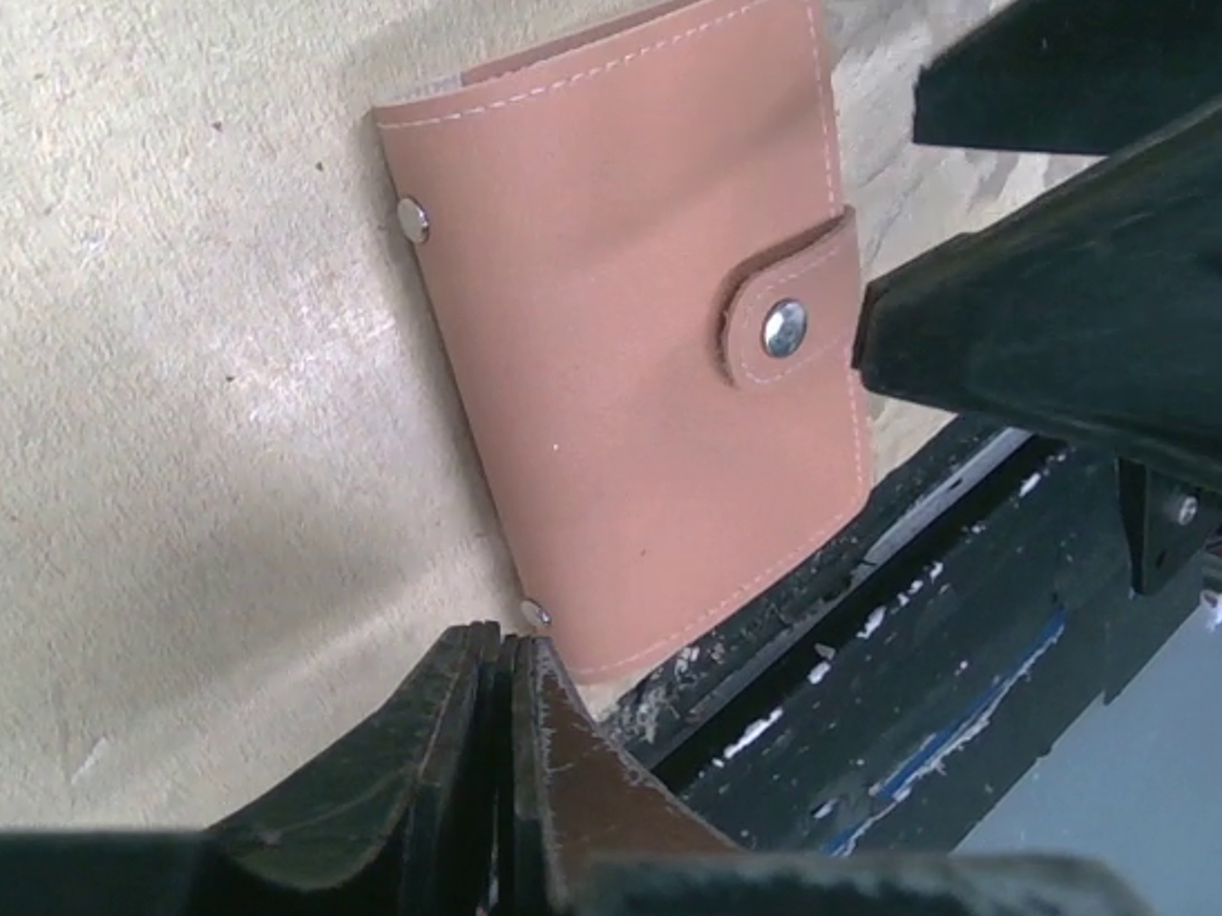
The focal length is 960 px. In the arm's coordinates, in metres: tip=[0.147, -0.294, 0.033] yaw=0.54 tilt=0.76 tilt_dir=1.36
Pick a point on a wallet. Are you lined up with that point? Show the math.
Wallet: pixel (624, 213)
Spot straight below the gripper: (426, 592)
Gap right in the picture ~ 0.022 m
Gap up in the picture ~ 0.065 m
Picture right, in the arm's axes = (cos(yaw), sin(yaw)) = (cos(0.54), sin(0.54)) = (0.858, 0.514)
Picture up, in the arm's axes = (-sin(yaw), cos(yaw)) = (-0.514, 0.858)
Move = gap right * picture right + gap up * picture up = 0.022 * (0.858, 0.514) + 0.065 * (-0.514, 0.858) = (-0.015, 0.067) m
Goal = tip + move = (0.147, -0.294) + (-0.015, 0.067) = (0.132, -0.227) m
Distance to move = sqrt((-0.015)**2 + 0.067**2) = 0.069 m
Lined up (within 0.02 m)? 0.069 >= 0.02, so no
